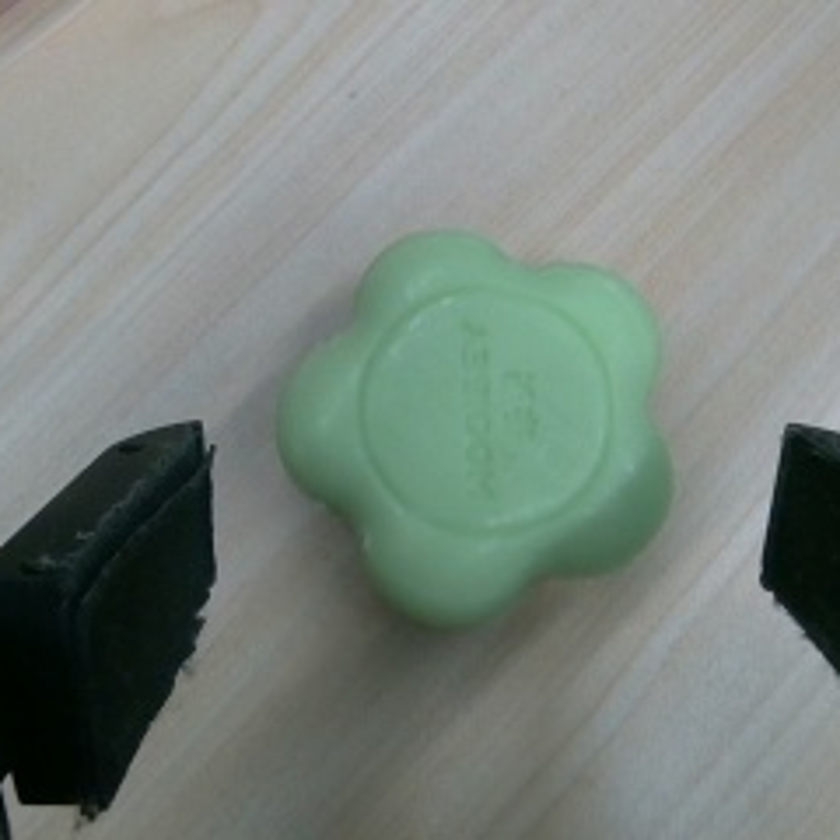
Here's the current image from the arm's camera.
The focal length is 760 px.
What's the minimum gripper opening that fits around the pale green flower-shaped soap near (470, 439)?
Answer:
5.8 centimetres, roughly.
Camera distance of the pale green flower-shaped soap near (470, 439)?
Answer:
Roughly 11.4 centimetres.
